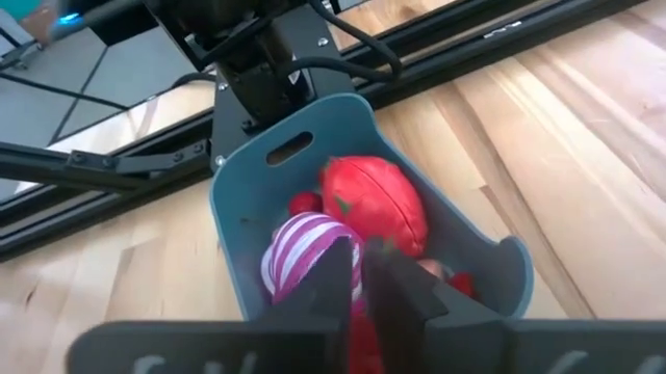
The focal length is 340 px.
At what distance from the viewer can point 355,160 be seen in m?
0.189

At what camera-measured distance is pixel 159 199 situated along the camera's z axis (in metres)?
0.304

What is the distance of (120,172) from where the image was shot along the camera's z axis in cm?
27.6

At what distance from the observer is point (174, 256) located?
25.7cm

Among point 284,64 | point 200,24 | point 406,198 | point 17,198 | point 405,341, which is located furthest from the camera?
point 17,198

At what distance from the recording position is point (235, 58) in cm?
22.9

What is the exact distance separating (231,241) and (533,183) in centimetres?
17.1

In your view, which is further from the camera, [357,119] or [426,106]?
[426,106]

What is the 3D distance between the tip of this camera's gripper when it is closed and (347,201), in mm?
63

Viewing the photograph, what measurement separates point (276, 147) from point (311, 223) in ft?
0.242

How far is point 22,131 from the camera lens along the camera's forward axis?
9.647ft

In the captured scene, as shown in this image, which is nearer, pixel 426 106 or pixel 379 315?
pixel 379 315

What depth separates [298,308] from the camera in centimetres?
6.1

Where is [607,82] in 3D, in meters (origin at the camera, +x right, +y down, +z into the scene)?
(0.180, -0.070, 0.216)

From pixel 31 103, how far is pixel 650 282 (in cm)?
454.2

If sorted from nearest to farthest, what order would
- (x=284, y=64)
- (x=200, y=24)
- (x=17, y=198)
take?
(x=200, y=24) → (x=284, y=64) → (x=17, y=198)

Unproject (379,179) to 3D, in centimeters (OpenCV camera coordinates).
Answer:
(2.5, -0.6, 17.5)

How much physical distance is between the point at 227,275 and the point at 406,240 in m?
0.131

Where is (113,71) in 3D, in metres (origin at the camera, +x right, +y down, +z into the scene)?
(-1.968, -1.083, 3.025)

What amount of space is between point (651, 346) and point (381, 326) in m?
0.059

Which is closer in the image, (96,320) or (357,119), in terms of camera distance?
(357,119)

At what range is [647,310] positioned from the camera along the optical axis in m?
0.142

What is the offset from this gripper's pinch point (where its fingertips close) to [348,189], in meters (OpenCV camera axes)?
(-0.001, -0.019, 0.066)

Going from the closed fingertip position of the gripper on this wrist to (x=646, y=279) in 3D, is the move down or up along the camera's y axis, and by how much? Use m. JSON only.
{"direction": "down", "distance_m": 0.022}

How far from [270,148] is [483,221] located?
0.134m

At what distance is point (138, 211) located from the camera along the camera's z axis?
1.001 ft

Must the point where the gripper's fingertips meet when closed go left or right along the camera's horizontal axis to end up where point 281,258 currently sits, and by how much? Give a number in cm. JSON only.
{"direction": "left", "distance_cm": 3.2}
